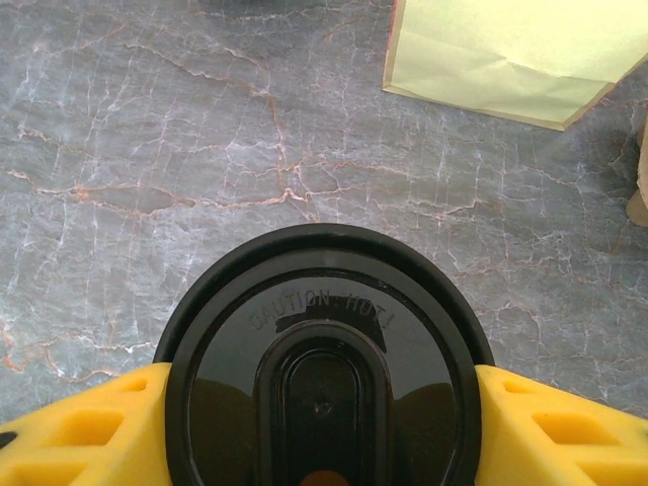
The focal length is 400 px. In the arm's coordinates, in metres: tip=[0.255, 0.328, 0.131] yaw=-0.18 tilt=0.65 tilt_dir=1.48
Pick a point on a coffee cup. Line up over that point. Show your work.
Coffee cup: pixel (324, 350)
Where the gripper would land: (329, 388)
Error right in the picture ≈ -0.001 m
Error up in the picture ≈ 0.009 m
Picture right, in the arm's axes = (cos(yaw), sin(yaw)) = (cos(-0.18), sin(-0.18)) = (0.984, -0.179)
Picture up, in the arm's axes = (-sin(yaw), cos(yaw)) = (0.179, 0.984)
Move = error right × picture right + error up × picture up = -0.001 × (0.984, -0.179) + 0.009 × (0.179, 0.984) = (0.001, 0.009) m
New position = tip + move = (0.255, 0.328) + (0.001, 0.009) = (0.256, 0.337) m
Length of the move = √(0.001² + 0.009²) = 0.009 m
Lined up before moving (within 0.02 m)? 0.009 < 0.02, so yes
